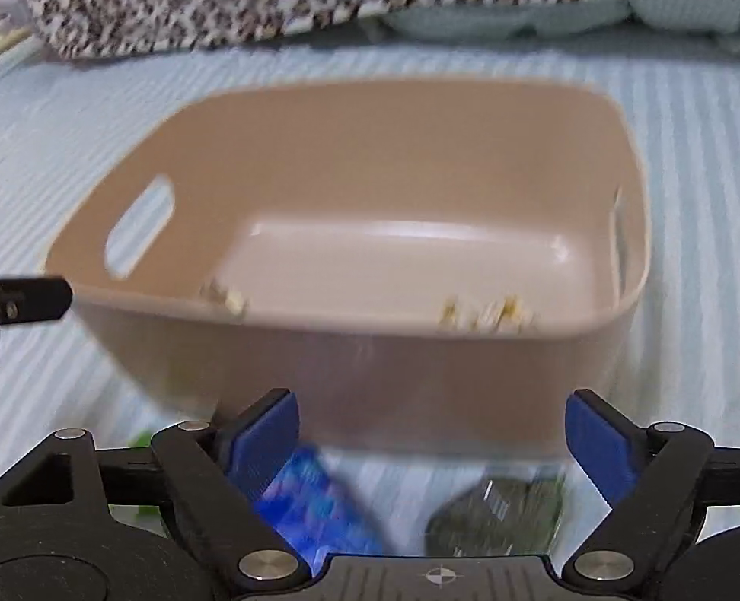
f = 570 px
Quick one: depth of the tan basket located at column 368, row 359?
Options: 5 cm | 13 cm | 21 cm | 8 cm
21 cm

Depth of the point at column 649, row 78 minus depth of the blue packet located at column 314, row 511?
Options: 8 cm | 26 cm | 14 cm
26 cm

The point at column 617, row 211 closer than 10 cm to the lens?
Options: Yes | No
No

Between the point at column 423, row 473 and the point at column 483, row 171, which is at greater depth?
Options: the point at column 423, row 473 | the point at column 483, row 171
the point at column 483, row 171

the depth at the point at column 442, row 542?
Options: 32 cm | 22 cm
22 cm

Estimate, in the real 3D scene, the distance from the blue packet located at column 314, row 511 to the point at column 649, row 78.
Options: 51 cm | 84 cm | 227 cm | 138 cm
51 cm

